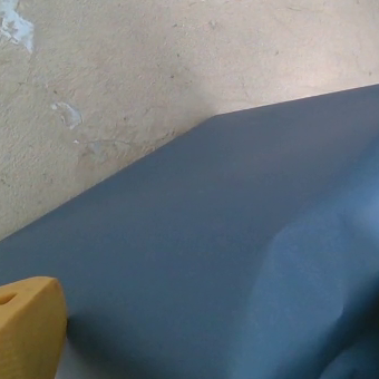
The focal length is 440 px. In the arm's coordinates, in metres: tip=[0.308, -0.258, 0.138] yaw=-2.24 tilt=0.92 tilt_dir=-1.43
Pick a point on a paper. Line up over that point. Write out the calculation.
Paper: pixel (293, 236)
Going straight down, the gripper lands at: (225, 291)
Gap right in the image ~ 0.003 m
Gap up in the image ~ 0.012 m
Image right, in the arm's axes = (cos(yaw), sin(yaw)) = (cos(-2.24), sin(-2.24)) = (-0.620, -0.784)
Image up, in the arm's axes = (-sin(yaw), cos(yaw)) = (0.784, -0.620)
Move = gap right * image right + gap up * image up = 0.003 * (-0.620, -0.784) + 0.012 * (0.784, -0.620) = (0.008, -0.010) m
Target = tip + move = (0.308, -0.258) + (0.008, -0.010) = (0.316, -0.268) m
Length of the move = sqrt(0.008**2 + (-0.010)**2) = 0.013 m
Lined up before moving (within 0.02 m)? 0.013 < 0.02, so yes
